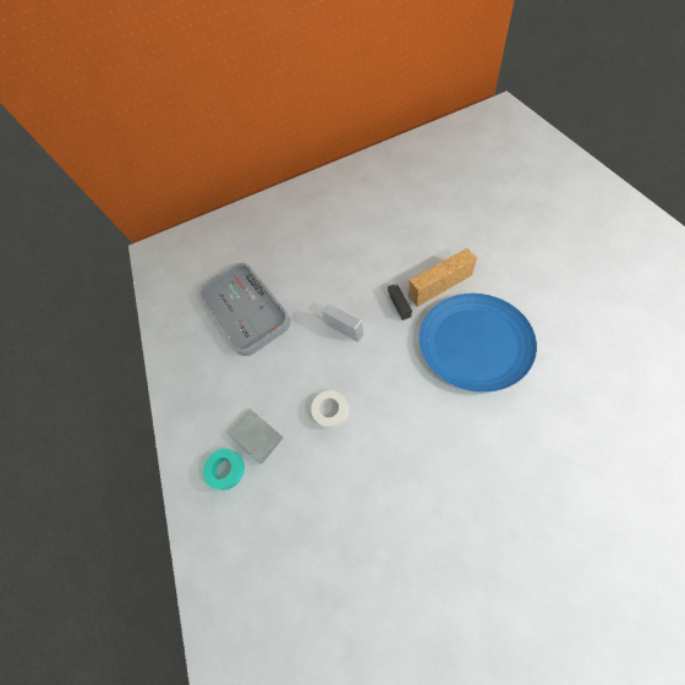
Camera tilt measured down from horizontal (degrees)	61°
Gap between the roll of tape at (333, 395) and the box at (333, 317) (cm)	10 cm
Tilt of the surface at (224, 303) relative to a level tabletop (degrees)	0°
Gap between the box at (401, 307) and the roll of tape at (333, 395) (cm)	18 cm
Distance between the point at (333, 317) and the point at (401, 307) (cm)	12 cm
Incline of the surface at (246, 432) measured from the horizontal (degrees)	0°
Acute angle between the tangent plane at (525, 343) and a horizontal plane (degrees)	26°
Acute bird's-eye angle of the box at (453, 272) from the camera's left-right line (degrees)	29°
